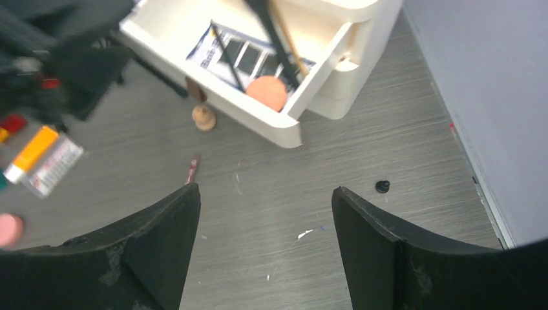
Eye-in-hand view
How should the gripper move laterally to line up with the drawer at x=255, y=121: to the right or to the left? left
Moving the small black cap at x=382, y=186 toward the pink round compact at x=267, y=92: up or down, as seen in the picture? up
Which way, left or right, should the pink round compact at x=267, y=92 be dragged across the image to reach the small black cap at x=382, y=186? right
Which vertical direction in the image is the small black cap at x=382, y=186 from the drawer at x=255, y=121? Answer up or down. down
